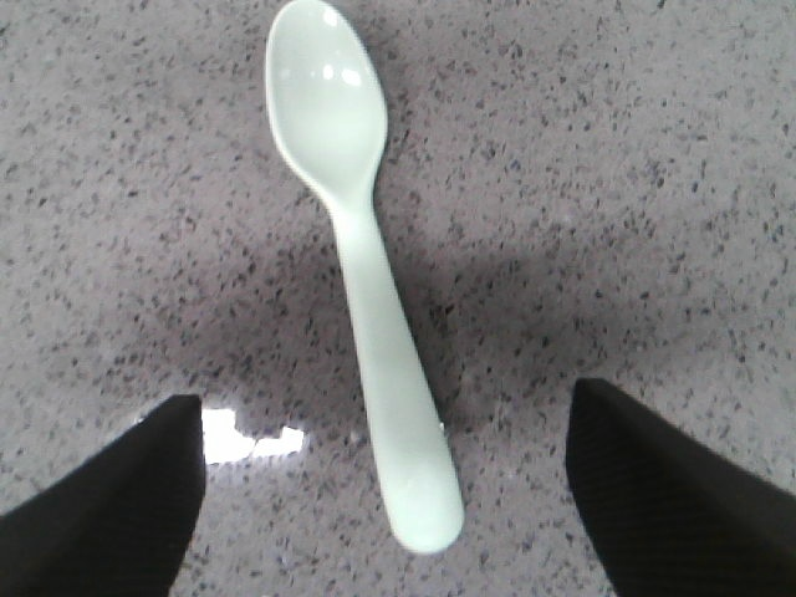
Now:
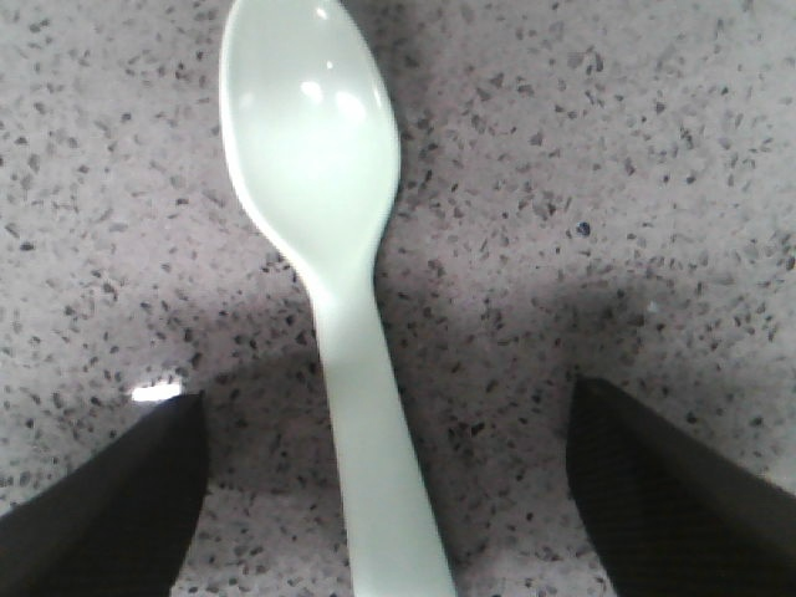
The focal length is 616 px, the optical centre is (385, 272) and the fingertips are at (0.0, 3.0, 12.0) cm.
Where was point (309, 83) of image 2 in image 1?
[324, 68]
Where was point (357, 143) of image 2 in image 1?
[358, 108]
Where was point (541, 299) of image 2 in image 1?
[489, 215]
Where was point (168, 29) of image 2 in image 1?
[227, 40]
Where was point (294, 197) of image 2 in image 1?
[317, 147]
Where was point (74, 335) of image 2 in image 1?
[166, 254]
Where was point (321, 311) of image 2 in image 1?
[338, 228]
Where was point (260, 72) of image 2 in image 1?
[292, 59]
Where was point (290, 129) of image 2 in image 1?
[313, 99]
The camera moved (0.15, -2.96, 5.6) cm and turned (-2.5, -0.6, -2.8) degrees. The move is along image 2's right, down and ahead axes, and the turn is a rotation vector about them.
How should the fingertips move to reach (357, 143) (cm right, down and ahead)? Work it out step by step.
Same point in image 1: (358, 108)
Lens distortion: small
Corrected for the turn = (358, 108) rotated by (2.5, 0.6, 2.8) degrees = (373, 78)
Parallax in y = 78 - 143 = -65 px
Pixels from centre = 78 - 272 = -194 px
Depth = (focal length × move down - pixels from centre × move ahead) / parallax = (616 × (-2.96) - (-194) × 5.6) / (-65) = (-1823.36 - (-1086.4)) / (-65) = -736.96 / (-65) = 11.3 cm
Right of the camera = (x - centre x) × depth / focal length = (357 - 385) × 11.3 / 616 = -0.5 cm
Down from the camera = (y - centre y) × depth / focal length = (143 - 272) × 11.3 / 616 = -2.4 cm
From the fingertips = (right, down, depth) - fingertips = (-0.5, -2.4, 11.3) - (0.0, 3.0, 12.0) = (-0.5, -5.4, -0.7) cm
Is that point where the fingertips would close? no
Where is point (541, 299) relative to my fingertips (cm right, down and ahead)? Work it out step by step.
Same point in image 1: (489, 215)
Lens distortion: small
Corrected for the turn = (489, 215) rotated by (2.5, 0.6, 2.8) degrees = (500, 193)
Parallax in y = 193 - 299 = -106 px
Pixels from centre = 193 - 272 = -79 px
Depth = (focal length × move down - pixels from centre × move ahead) / parallax = (616 × (-2.96) - (-79) × 5.6) / (-106) = (-1823.36 - (-442.4)) / (-106) = -1380.96 / (-106) = 13.0 cm
Right of the camera = (x - centre x) × depth / focal length = (541 - 385) × 13.0 / 616 = 3.3 cm
Down from the camera = (y - centre y) × depth / focal length = (299 - 272) × 13.0 / 616 = 0.6 cm
From the fingertips = (right, down, depth) - fingertips = (3.3, 0.6, 13.0) - (0.0, 3.0, 12.0) = (3.3, -2.4, 1.0) cm
Is that point where the fingertips would close? no
